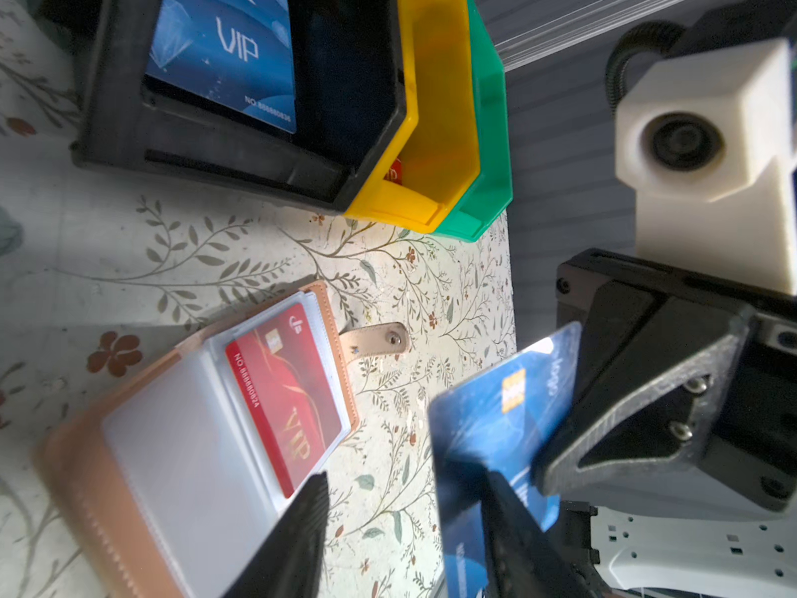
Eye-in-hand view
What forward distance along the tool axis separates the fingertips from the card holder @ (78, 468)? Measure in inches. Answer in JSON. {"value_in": 0.7}
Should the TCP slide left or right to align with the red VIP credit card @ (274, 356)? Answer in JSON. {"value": "left"}
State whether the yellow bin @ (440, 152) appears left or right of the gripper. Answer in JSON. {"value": "right"}
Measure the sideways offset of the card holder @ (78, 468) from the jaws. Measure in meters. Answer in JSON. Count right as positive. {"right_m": -0.112}
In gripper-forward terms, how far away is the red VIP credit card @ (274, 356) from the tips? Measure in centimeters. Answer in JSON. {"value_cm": 8.3}
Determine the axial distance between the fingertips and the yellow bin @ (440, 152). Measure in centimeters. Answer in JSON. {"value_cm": 23.0}
